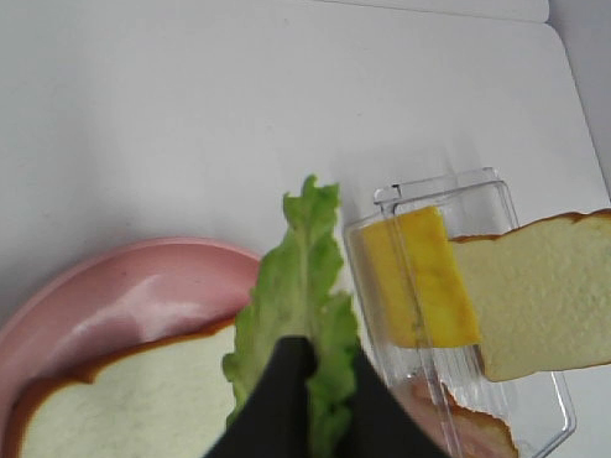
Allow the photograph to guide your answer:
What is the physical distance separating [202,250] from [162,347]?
4.9 cm

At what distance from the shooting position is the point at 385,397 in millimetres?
93

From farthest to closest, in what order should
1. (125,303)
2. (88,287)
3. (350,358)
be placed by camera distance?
(125,303)
(88,287)
(350,358)

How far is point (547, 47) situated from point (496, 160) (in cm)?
19.6

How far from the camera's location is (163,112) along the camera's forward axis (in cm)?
33.7

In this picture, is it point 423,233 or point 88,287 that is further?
point 423,233

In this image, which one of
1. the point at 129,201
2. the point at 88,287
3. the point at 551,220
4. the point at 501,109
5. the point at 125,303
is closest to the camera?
the point at 88,287

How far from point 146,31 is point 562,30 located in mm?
523

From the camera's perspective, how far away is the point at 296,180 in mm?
388

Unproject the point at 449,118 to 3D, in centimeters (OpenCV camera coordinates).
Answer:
(12.1, -9.3, 51.2)

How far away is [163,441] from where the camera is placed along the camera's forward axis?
0.878 ft

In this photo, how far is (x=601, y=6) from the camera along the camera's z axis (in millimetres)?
654

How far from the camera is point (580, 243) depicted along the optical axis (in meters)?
0.40

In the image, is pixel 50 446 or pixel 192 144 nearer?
pixel 50 446

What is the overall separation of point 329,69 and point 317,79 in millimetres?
16

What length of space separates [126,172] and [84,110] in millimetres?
36

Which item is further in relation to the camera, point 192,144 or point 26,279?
point 192,144

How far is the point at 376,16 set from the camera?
0.48m

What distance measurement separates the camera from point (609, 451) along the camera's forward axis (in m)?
0.56

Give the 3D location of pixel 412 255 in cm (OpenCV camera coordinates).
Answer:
(6.3, 1.6, 35.8)

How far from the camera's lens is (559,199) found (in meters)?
0.60

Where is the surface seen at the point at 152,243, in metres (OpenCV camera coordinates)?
(-0.070, 0.006, 0.279)

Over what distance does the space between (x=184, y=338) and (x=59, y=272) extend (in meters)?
0.07
